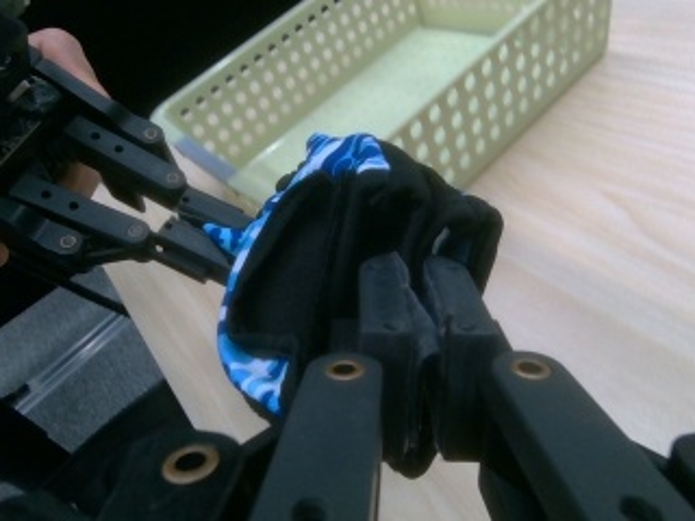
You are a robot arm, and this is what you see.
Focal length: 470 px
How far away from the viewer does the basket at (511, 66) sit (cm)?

Roughly 28 centimeters.

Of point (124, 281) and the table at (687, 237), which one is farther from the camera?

Point (124, 281).

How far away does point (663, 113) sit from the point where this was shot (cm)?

Roughly 29 centimeters.

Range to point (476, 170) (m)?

Roughly 0.31 meters.

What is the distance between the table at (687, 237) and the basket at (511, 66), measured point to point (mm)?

Roughly 136 millimeters.

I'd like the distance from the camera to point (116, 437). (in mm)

Roughly 499 millimeters.

